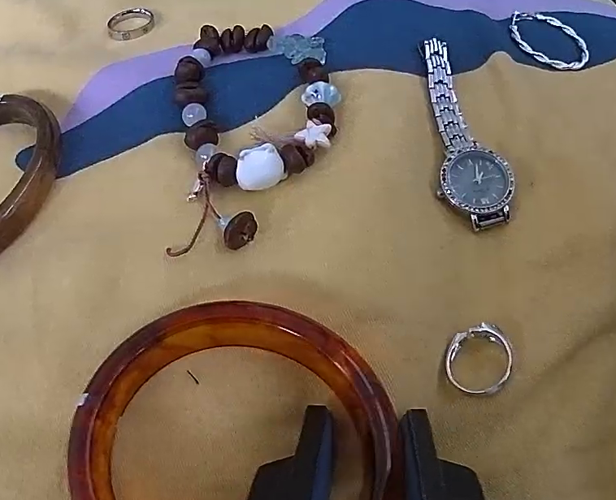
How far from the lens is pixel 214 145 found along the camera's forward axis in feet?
0.494

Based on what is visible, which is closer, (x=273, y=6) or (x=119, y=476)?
(x=119, y=476)

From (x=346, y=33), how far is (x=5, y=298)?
0.148 meters

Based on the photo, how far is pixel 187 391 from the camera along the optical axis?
4.47 inches

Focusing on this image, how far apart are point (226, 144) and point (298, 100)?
29mm

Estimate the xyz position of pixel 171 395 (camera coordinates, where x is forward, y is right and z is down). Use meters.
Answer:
(0.113, -0.033, 0.034)

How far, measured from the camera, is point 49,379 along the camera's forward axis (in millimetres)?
112

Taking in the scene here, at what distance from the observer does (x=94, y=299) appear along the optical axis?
12.5 centimetres

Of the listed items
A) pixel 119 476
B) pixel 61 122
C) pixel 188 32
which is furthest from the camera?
pixel 188 32

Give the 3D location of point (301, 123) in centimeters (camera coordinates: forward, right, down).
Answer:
(15.6, -0.3, -4.0)

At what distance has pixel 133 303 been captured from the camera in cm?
12.4

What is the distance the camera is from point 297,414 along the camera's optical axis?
0.112m

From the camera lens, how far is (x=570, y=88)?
183mm

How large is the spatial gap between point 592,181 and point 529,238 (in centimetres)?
3.8

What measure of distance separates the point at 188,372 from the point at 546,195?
119 mm

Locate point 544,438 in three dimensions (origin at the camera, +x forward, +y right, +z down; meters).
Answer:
(0.105, 0.057, 0.046)

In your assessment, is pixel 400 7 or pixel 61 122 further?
pixel 400 7

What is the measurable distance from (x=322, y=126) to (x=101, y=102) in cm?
8.2

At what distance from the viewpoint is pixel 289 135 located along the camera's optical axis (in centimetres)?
15.3

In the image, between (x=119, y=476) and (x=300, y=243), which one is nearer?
(x=119, y=476)

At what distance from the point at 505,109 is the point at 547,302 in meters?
0.078

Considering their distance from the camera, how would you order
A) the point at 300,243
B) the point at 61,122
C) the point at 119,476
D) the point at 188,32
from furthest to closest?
1. the point at 188,32
2. the point at 61,122
3. the point at 300,243
4. the point at 119,476

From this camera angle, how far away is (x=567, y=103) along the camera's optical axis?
0.575 feet
